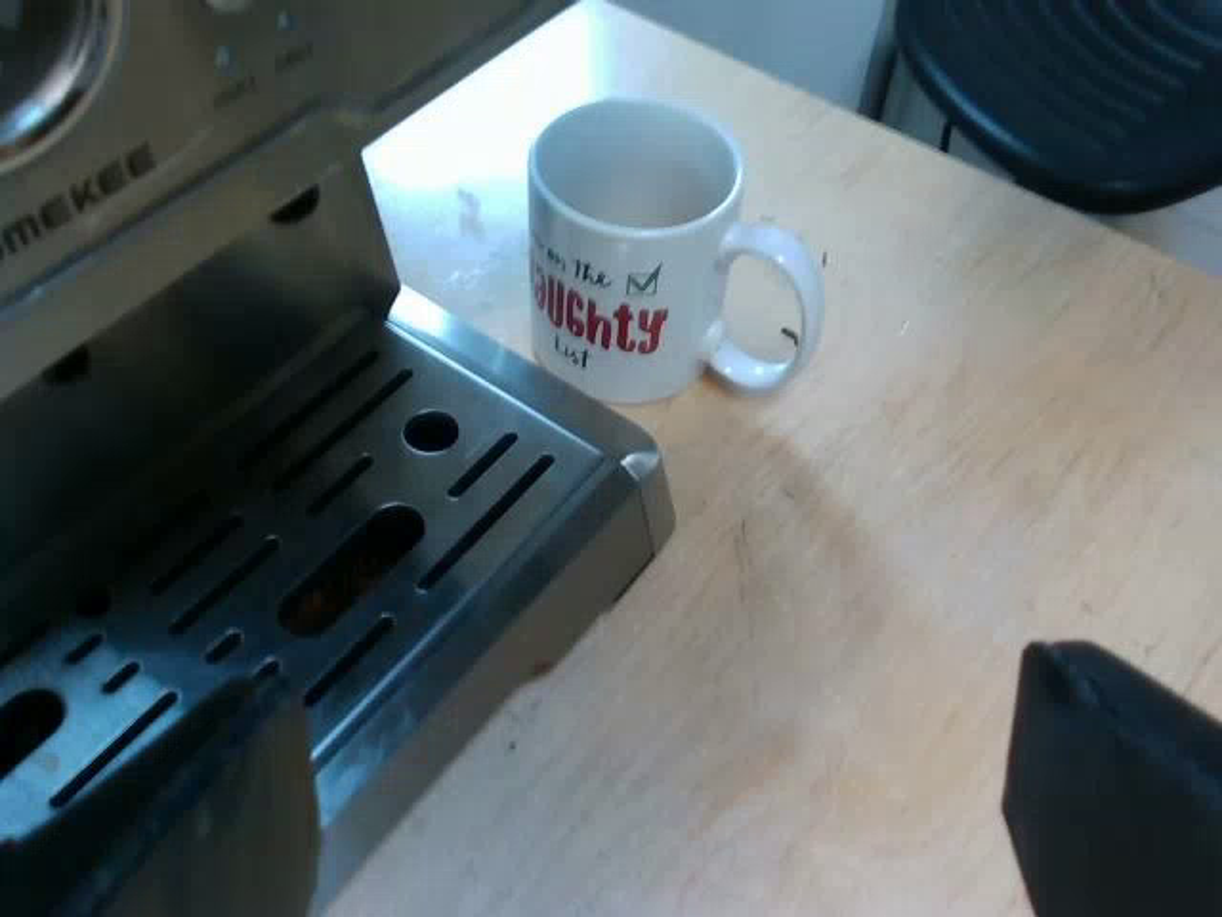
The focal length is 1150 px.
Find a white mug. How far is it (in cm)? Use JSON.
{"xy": [640, 251], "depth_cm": 40.8}
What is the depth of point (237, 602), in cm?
34.9
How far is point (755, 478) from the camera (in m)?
0.462
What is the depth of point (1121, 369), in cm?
51.0
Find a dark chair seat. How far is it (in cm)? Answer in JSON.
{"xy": [1070, 86], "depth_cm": 93.7}
